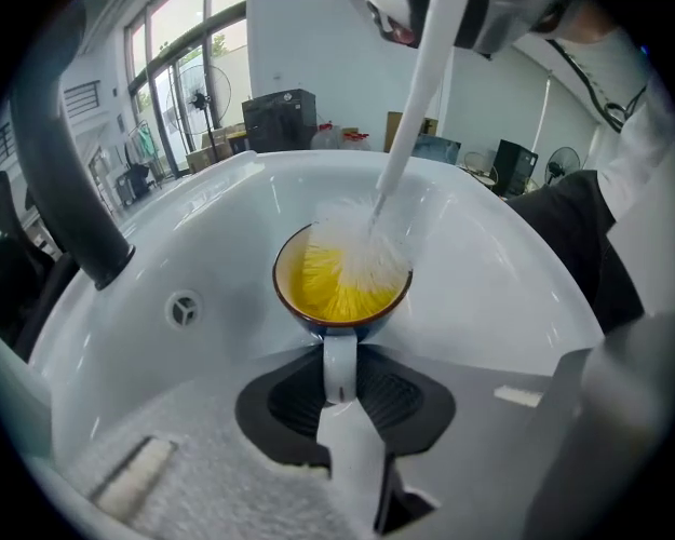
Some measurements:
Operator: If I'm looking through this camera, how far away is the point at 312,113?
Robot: 122.6 cm.
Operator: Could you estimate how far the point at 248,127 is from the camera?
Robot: 113.3 cm.
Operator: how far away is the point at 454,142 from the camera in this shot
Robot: 114.3 cm.
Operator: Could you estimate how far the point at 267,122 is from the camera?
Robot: 110.6 cm.
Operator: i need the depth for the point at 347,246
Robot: 10.6 cm.
